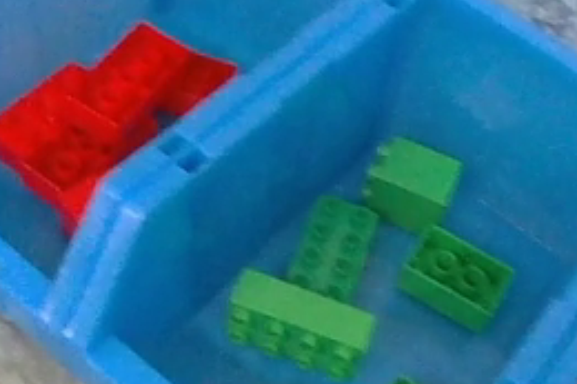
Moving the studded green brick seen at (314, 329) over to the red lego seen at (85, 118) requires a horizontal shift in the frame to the left.
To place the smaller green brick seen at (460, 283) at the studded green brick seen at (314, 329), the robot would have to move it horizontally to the left in the image.
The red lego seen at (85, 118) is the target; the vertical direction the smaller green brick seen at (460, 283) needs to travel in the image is up.
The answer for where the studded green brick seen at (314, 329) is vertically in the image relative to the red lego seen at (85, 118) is down.
